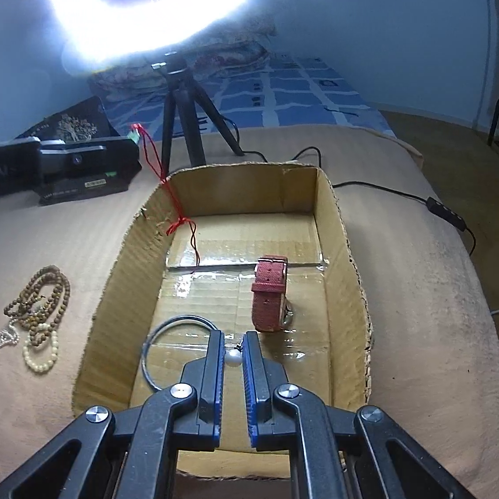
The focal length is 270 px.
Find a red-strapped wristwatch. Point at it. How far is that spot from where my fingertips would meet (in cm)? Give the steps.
Where the fingertips would meet: pixel (230, 341), depth: about 12.9 cm
Red-strapped wristwatch: pixel (271, 313), depth: about 17.6 cm
Forward = object depth - fingertip depth = 17.6 - 12.9 = 4.7 cm
Right of the fingertips: about 2.7 cm
Down from the fingertips: about -0.6 cm
Total distance = sqrt(forward^2 + right^2 + down^2) = sqrt(4.7^2 + 2.7^2 + (-0.6)^2) = 5.5 cm
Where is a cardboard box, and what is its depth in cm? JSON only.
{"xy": [249, 212], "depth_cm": 30.4}
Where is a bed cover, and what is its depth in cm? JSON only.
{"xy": [291, 90], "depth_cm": 65.9}
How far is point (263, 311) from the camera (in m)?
0.176
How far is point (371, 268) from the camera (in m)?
0.237
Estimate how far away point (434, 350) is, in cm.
17.4
